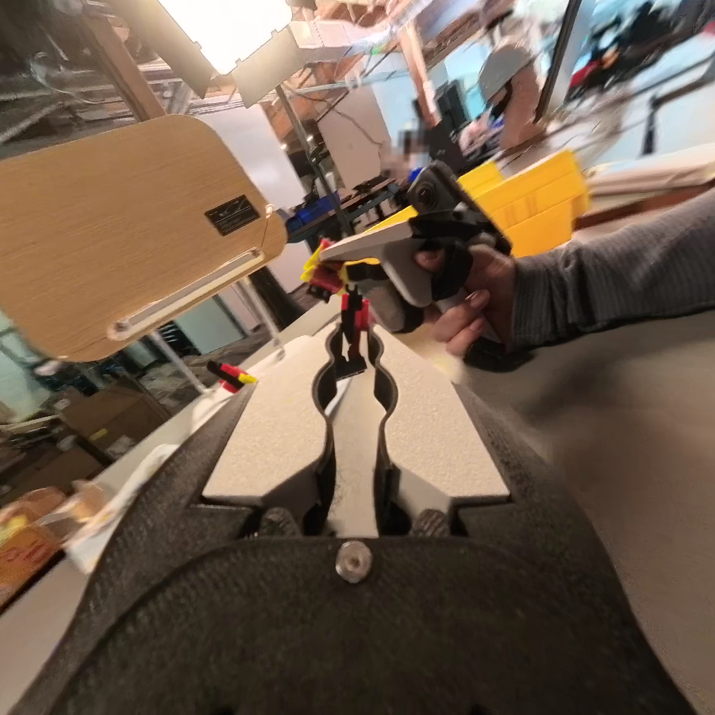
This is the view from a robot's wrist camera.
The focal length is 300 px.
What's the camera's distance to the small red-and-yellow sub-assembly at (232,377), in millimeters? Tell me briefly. From the viewpoint of this photo, the small red-and-yellow sub-assembly at (232,377) is 131 mm away.
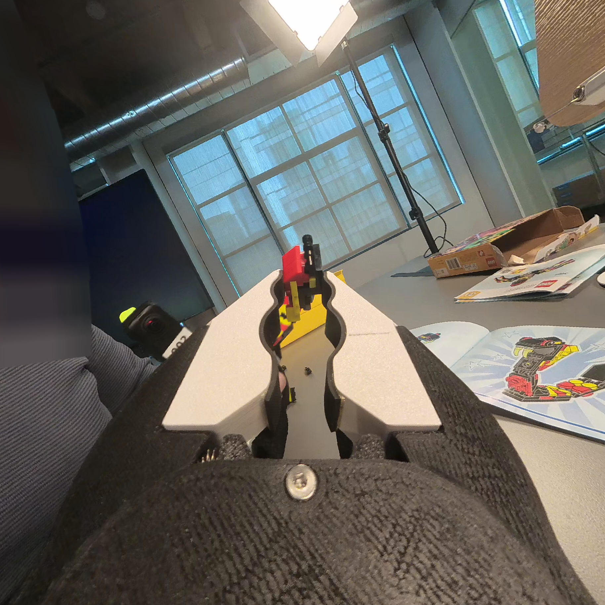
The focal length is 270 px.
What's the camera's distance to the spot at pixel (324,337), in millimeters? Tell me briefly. From the viewpoint of this photo, the spot at pixel (324,337) is 564 mm away.
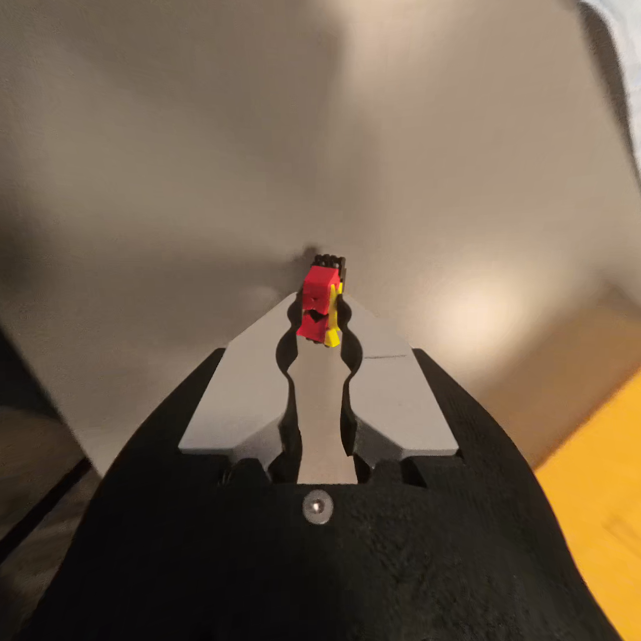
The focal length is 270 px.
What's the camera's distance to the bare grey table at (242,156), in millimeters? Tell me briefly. From the viewpoint of this photo, the bare grey table at (242,156) is 143 mm away.
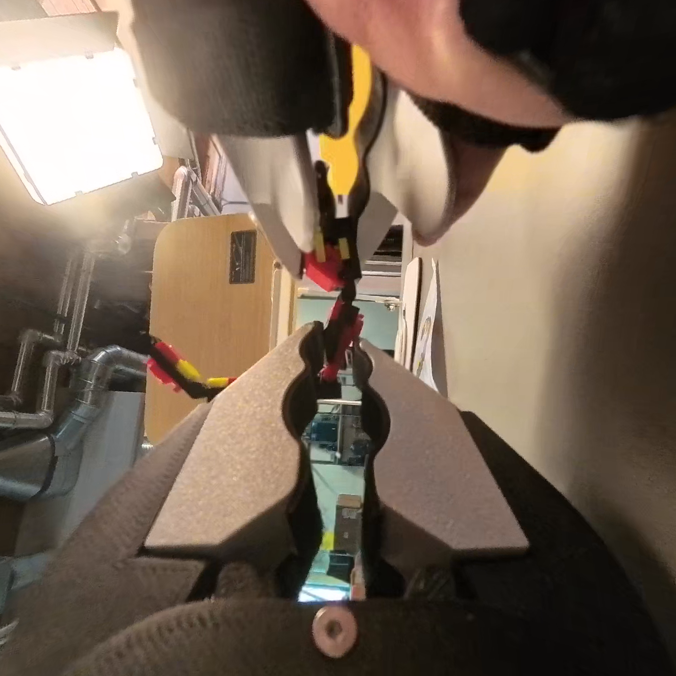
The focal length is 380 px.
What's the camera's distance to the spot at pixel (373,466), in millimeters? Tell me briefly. From the viewpoint of this photo, the spot at pixel (373,466) is 76 mm away.
